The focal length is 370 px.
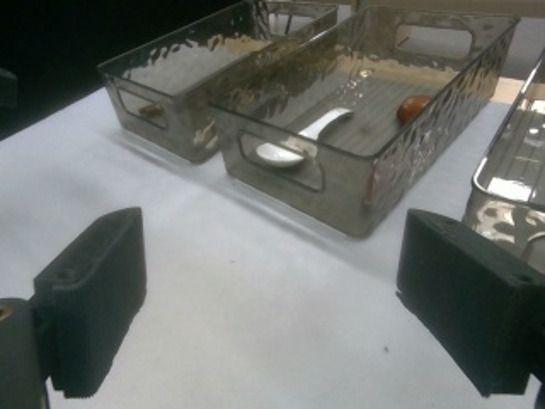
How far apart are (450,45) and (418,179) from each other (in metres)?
0.185

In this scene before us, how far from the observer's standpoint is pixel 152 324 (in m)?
0.245

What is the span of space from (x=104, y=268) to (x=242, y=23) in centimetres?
54.7

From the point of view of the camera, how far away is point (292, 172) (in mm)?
337

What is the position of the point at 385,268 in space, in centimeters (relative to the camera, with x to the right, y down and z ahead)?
(7.7, 4.4, 26.2)

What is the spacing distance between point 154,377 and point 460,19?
0.425 meters

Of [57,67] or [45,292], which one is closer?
[45,292]

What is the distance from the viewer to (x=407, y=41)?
1.422ft

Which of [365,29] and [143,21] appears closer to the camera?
[365,29]

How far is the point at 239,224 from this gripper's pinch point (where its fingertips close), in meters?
0.197

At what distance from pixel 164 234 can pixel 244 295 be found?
96mm

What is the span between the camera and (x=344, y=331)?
0.231 metres

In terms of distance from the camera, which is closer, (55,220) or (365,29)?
(55,220)

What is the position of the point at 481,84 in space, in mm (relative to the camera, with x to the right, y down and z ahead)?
(187, -108, 351)

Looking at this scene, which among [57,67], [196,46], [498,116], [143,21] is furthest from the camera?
[143,21]

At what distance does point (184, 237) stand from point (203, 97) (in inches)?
5.19

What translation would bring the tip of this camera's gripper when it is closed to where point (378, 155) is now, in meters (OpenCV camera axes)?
(0.066, -0.036, 0.119)

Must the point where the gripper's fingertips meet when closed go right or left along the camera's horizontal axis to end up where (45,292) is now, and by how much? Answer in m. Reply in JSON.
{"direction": "left", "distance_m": 0.037}

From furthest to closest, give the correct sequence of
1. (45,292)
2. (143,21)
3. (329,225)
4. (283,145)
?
(143,21), (329,225), (283,145), (45,292)

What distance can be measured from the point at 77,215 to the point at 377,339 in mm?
278

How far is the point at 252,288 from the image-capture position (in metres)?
0.260

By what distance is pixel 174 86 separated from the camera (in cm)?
48.6

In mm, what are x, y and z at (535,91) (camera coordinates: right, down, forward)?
(255, -110, 384)

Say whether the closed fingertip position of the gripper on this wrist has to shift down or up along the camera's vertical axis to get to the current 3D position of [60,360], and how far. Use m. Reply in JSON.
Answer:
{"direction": "down", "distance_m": 0.021}

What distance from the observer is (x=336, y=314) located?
240mm

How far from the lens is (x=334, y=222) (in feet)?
0.935

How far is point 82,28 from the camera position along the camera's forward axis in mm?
557
